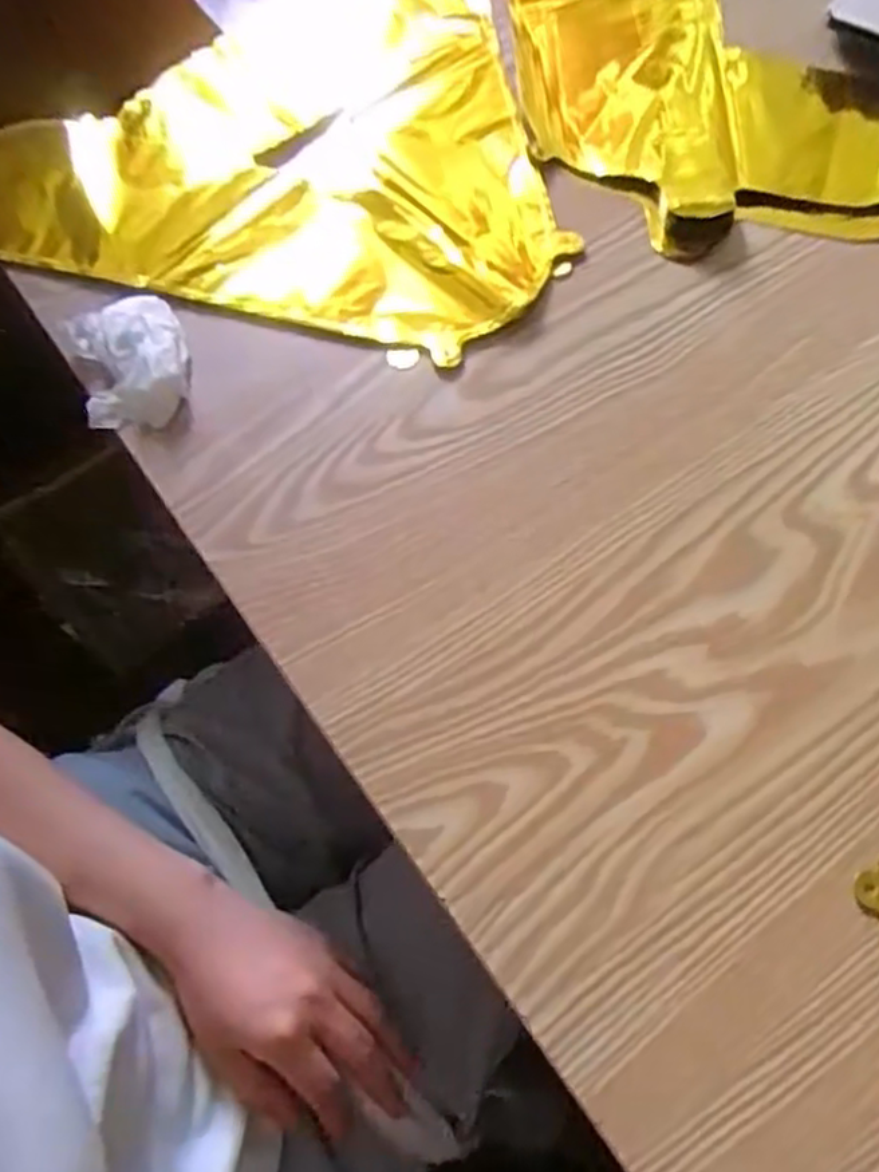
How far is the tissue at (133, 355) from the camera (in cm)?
49.6
